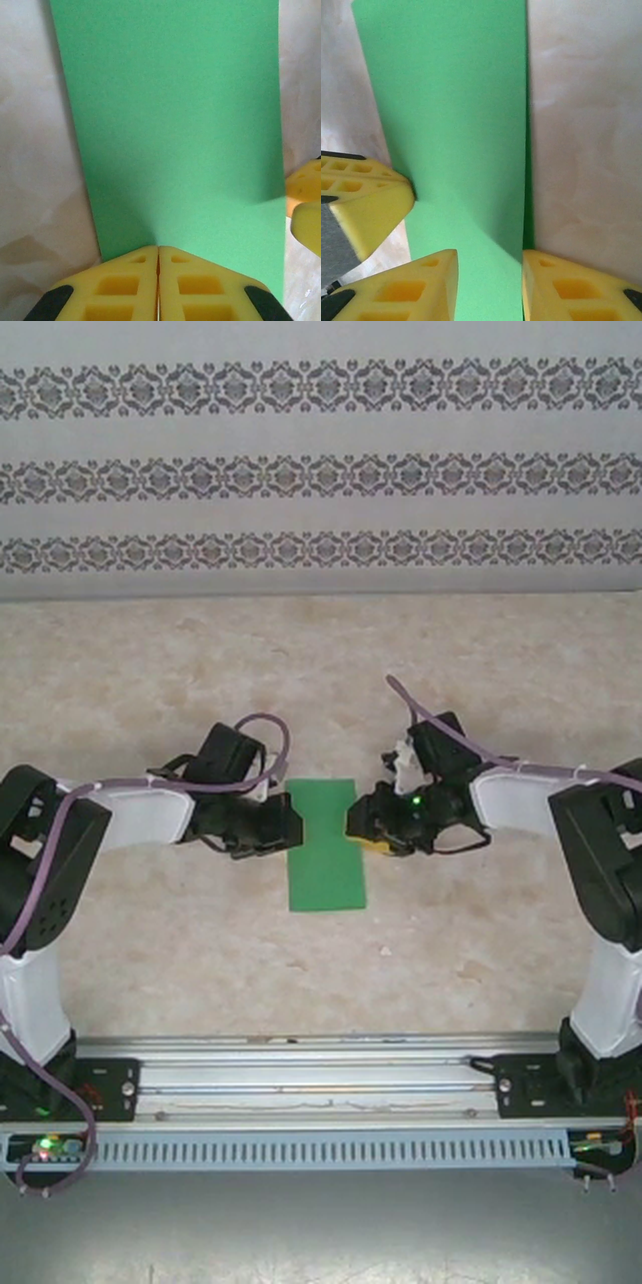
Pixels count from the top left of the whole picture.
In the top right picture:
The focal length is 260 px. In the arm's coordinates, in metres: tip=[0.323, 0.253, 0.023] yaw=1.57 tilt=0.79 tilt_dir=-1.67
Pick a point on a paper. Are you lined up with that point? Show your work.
Paper: pixel (454, 107)
Going straight down, the gripper lands at: (511, 247)
Error right in the picture: about -0.028 m
Error up in the picture: about 0.050 m
Picture right, in the arm's axes = (cos(yaw), sin(yaw)) = (cos(1.57), sin(1.57)) = (0.001, 1.000)
Picture up, in the arm's axes = (-sin(yaw), cos(yaw)) = (-1.000, 0.001)
Move = error right * picture right + error up * picture up = -0.028 * (0.001, 1.000) + 0.050 * (-1.000, 0.001) = (-0.050, -0.028) m
New position = tip + move = (0.323, 0.253) + (-0.050, -0.028) = (0.273, 0.225) m
Distance to move = sqrt((-0.050)^2 + (-0.028)^2) = 0.057 m
Lined up (within 0.02 m)? 0.057 >= 0.02, so no
